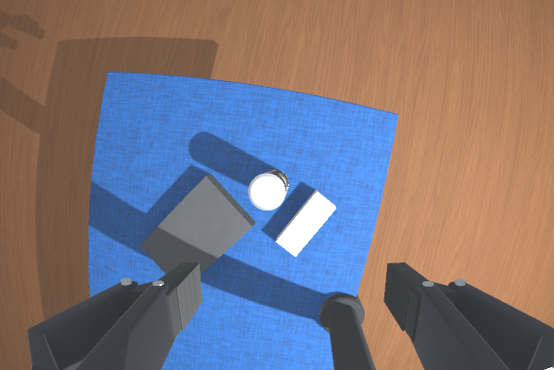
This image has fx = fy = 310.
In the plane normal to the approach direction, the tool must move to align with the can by 34 mm to the left and 22 mm up.
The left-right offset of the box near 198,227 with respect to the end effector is 171 mm to the left.
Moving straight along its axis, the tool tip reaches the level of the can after 289 mm.
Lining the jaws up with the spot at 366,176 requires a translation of 135 mm to the right and 38 mm up.
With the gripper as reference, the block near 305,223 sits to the right.
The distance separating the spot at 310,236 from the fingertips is 398 mm.
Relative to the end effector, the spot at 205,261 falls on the left.
